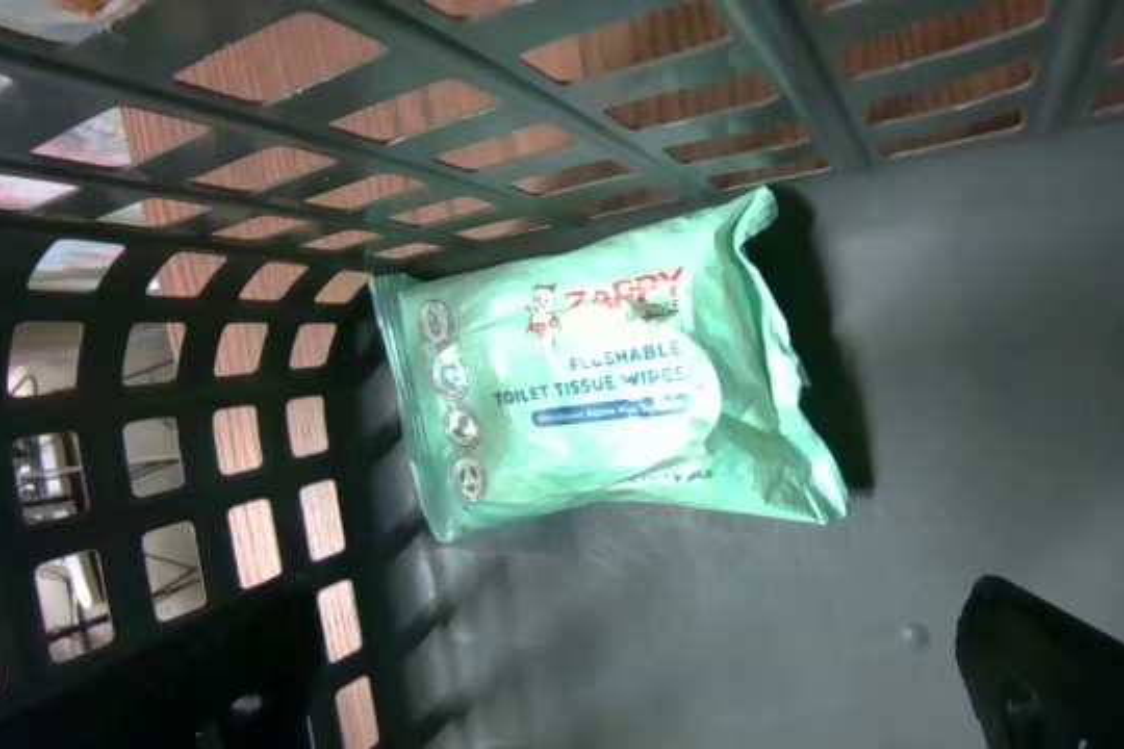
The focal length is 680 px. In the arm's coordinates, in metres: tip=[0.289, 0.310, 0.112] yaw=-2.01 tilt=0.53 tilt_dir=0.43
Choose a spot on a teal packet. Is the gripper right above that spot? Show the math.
Teal packet: at (598, 373)
Where the gripper would land: (751, 486)
Offset right in the image ≈ -0.040 m
Offset up in the image ≈ 0.026 m
Image right, in the arm's axes = (cos(yaw), sin(yaw)) = (cos(-2.01), sin(-2.01)) = (-0.425, -0.905)
Image up, in the arm's axes = (-sin(yaw), cos(yaw)) = (0.905, -0.425)
Move = offset right × image right + offset up × image up = -0.040 × (-0.425, -0.905) + 0.026 × (0.905, -0.425) = (0.041, 0.025) m
New position = tip + move = (0.289, 0.310) + (0.041, 0.025) = (0.330, 0.335) m
Distance to move = √(0.041² + 0.025²) = 0.048 m
Lined up (within 0.02 m)? 0.048 ≥ 0.02, so no
